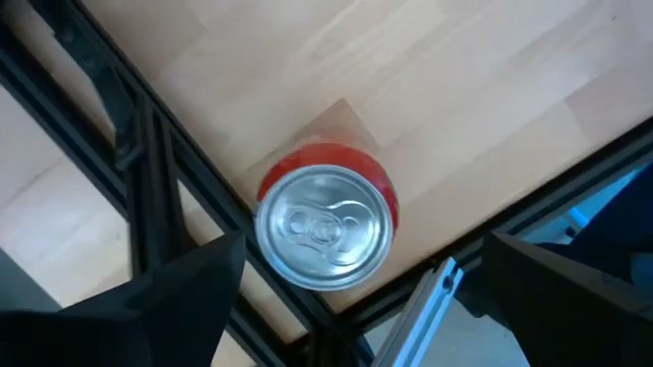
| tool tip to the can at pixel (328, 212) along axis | 0.025 meters |
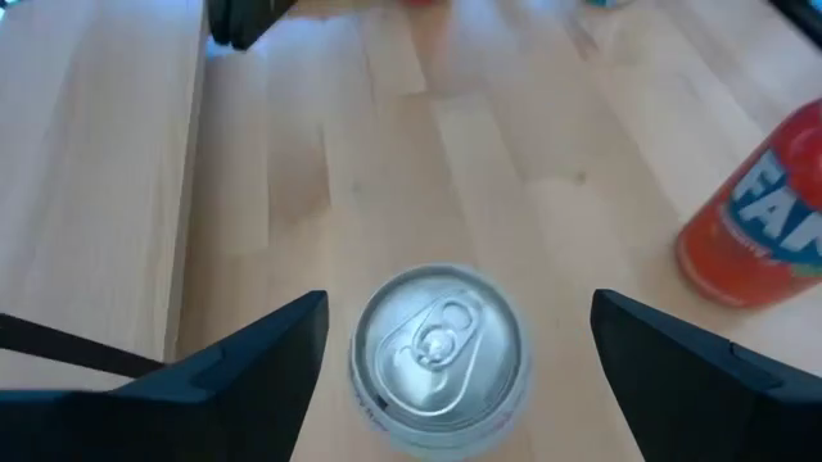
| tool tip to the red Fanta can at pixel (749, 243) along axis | 0.091 meters |
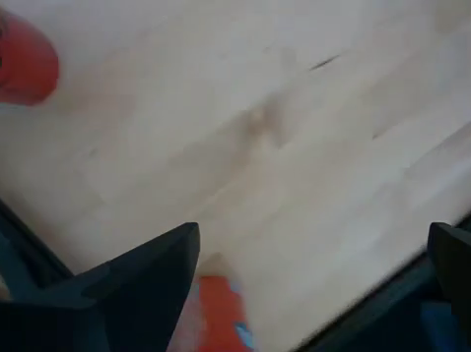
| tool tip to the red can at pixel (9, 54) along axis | 0.101 meters |
